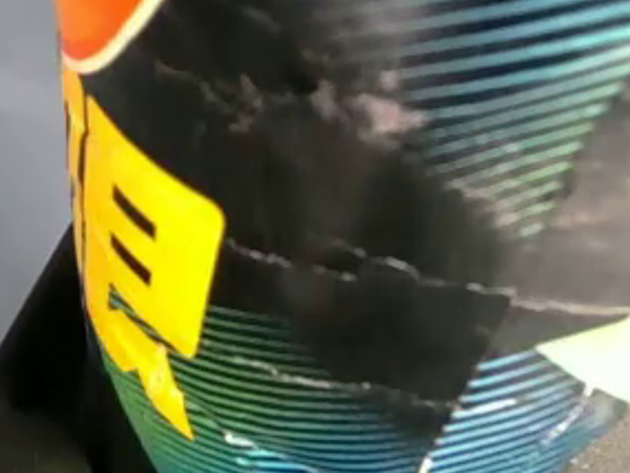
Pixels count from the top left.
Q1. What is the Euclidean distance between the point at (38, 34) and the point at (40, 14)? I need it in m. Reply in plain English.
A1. The straight-line distance between the point at (38, 34) and the point at (40, 14) is 0.013 m.

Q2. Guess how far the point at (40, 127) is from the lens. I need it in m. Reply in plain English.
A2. Relative to the camera, the point at (40, 127) sits at a depth of 0.221 m.

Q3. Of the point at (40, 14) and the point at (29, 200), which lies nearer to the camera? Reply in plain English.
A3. The point at (40, 14) and the point at (29, 200) differ in depth, and the closer of them is the point at (29, 200).

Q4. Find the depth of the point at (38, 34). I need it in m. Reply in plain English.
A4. The distance between the lens and the point at (38, 34) is 0.250 m.

